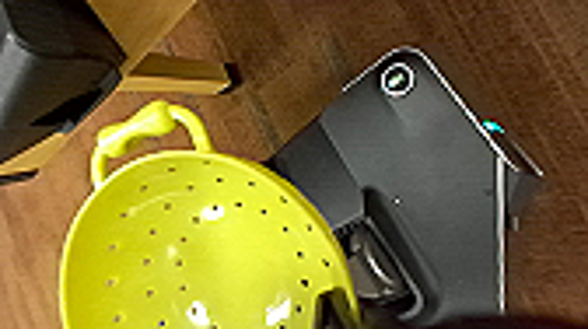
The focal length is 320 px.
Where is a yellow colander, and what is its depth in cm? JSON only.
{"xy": [201, 250], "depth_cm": 16.8}
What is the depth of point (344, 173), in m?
0.665
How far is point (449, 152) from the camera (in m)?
0.510
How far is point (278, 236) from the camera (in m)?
0.156
